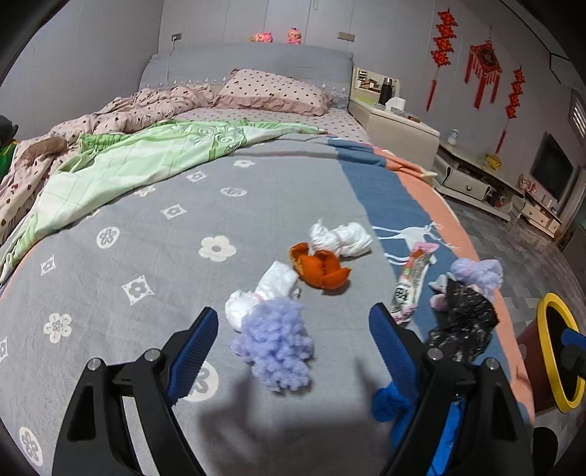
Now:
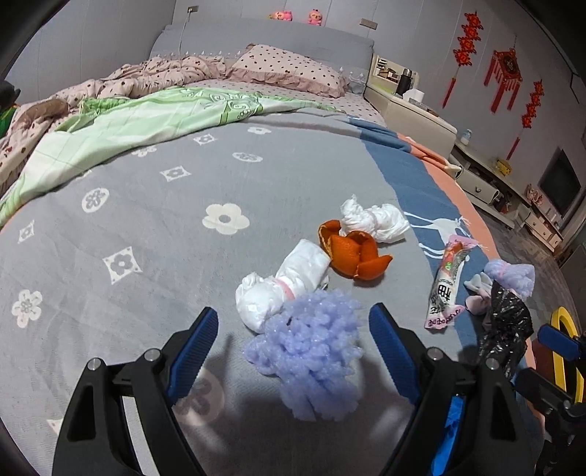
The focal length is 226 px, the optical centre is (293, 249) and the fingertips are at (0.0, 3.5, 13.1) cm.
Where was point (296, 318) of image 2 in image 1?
[259, 316]
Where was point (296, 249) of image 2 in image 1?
[270, 269]
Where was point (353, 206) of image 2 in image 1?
[318, 229]
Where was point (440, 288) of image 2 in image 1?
[398, 291]
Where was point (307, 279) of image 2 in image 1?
[277, 291]
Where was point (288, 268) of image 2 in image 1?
[263, 285]
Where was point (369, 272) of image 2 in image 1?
[331, 282]
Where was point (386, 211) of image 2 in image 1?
[351, 229]
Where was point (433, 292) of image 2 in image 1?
[394, 294]
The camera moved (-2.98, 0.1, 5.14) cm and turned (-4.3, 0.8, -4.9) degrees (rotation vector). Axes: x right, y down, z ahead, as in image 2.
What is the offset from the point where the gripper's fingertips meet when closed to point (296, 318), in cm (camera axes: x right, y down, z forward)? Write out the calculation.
Match in image 1: (259, 316)
Lens distortion: small
With the camera's turn undone = (259, 316) rotated by (4.3, -0.8, 4.9) degrees = (252, 295)
Shift in x = 252 - 296 = -44 px
Pixels from centre = 252 - 293 = -41 px
Depth = (focal length · move right - pixels from centre · move ahead) / shift = (226 · (-2.98) - (-41) · 5.14) / (-44) = (-673.48 - (-210.74)) / (-44) = -462.74 / (-44) = 10.5 cm
Right of the camera = (x - centre x) · depth / focal length = (296 - 293) · 10.5 / 226 = 0.1 cm
Down from the camera = (y - centre y) · depth / focal length = (318 - 249) · 10.5 / 226 = 3.2 cm
From the fingertips = (right, down, depth) - fingertips = (0.1, 3.2, 10.5) - (0.0, 3.5, 13.1) = (0.1, -0.3, -2.6) cm
Between the fingers? yes
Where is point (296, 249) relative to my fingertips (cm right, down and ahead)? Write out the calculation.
Match in image 1: (270, 269)
Lens distortion: small
With the camera's turn undone = (270, 269) rotated by (4.3, -0.8, 4.9) degrees = (266, 250)
Shift in x = 266 - 296 = -30 px
Pixels from centre = 266 - 293 = -27 px
Depth = (focal length · move right - pixels from centre · move ahead) / shift = (226 · (-2.98) - (-27) · 5.14) / (-30) = (-673.48 - (-138.78)) / (-30) = -534.7 / (-30) = 17.8 cm
Right of the camera = (x - centre x) · depth / focal length = (296 - 293) · 17.8 / 226 = 0.2 cm
Down from the camera = (y - centre y) · depth / focal length = (249 - 249) · 17.8 / 226 = 0.0 cm
From the fingertips = (right, down, depth) - fingertips = (0.2, 0.0, 17.8) - (0.0, 3.5, 13.1) = (0.2, -3.5, 4.7) cm
Between the fingers? no
